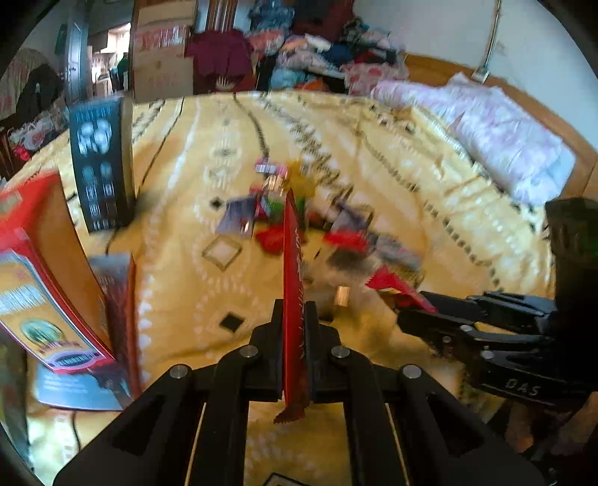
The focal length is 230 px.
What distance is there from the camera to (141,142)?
44.6 cm

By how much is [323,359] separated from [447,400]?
4.7cm

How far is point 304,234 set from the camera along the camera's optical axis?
306 millimetres

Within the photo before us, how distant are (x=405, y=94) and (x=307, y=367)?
3.179ft

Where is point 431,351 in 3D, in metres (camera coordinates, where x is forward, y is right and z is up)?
(0.196, 0.142, -0.108)

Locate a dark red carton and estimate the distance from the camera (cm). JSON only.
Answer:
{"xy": [120, 295], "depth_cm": 17.9}

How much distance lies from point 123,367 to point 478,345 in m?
0.256

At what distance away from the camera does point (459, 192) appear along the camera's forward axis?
1.554ft

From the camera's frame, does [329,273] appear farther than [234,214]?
No

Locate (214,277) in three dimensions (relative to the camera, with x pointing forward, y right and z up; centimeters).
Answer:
(23.3, -8.9, -3.1)

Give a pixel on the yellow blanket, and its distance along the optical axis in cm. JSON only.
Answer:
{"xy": [209, 292], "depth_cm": 22.0}

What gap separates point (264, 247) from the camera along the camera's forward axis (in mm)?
274

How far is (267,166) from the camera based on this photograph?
424mm

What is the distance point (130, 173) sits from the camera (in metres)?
0.254

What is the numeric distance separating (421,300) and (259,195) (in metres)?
0.268

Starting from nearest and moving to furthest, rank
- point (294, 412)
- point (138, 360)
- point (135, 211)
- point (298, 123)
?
point (294, 412), point (138, 360), point (135, 211), point (298, 123)

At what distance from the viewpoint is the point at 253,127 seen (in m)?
0.583

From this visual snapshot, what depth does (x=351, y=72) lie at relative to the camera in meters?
1.077

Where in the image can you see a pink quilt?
(505, 138)

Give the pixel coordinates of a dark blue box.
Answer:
[101, 161]

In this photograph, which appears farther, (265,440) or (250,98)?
(250,98)

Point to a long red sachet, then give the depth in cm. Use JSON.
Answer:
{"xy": [292, 254], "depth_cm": 11.9}
